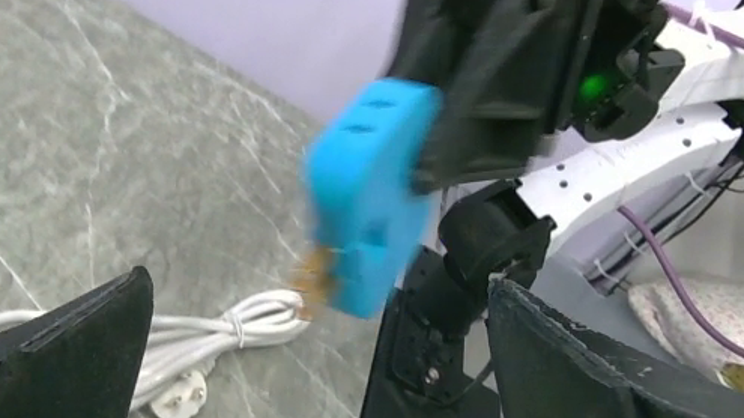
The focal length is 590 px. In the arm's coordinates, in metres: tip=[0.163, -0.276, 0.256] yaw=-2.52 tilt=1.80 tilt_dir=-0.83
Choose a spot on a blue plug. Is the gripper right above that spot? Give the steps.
Blue plug: pixel (359, 166)
Spot straight below the gripper: below the picture
Gap right in the picture ≈ -0.001 m
Gap up in the picture ≈ 0.021 m
Picture right, in the arm's axes = (cos(yaw), sin(yaw)) = (cos(-2.52), sin(-2.52)) = (-0.813, -0.582)
Picture up, in the arm's axes = (-sin(yaw), cos(yaw)) = (0.582, -0.813)
Move = gap right · picture right + gap up · picture up = -0.001 · (-0.813, -0.582) + 0.021 · (0.582, -0.813) = (0.013, -0.016) m
Goal = tip + move = (0.163, -0.276) + (0.013, -0.016) = (0.176, -0.292) m
Length of the move = √(0.013² + (-0.016)²) = 0.021 m
Lined up (within 0.02 m)? 0.021 ≥ 0.02, so no
